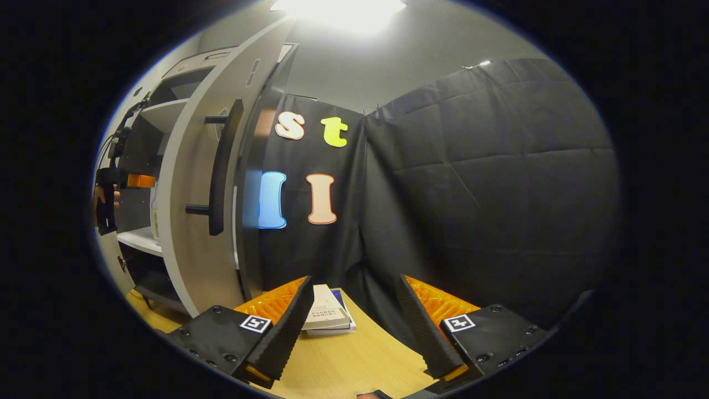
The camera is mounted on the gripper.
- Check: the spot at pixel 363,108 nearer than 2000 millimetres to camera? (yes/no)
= yes
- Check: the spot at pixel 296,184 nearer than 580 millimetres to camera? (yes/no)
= no
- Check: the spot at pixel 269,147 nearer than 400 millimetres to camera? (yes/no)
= no
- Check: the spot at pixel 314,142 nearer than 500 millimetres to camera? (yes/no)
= no
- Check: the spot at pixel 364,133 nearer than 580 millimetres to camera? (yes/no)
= no
